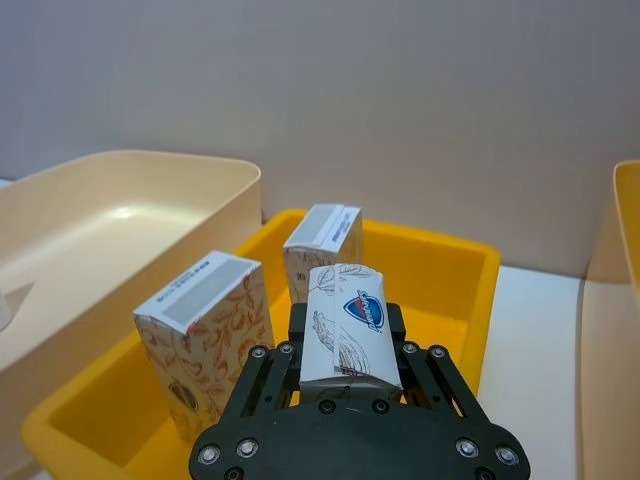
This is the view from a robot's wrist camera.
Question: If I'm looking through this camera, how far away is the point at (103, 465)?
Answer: about 15.2 cm

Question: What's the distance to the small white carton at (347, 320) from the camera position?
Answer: about 14.9 cm

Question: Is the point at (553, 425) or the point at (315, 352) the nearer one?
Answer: the point at (315, 352)

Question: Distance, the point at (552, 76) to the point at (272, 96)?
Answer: about 25.0 cm

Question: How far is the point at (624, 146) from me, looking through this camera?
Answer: about 30.7 cm

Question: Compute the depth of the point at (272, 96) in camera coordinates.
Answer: about 40.0 cm

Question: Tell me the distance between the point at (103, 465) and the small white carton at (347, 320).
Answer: about 11.1 cm

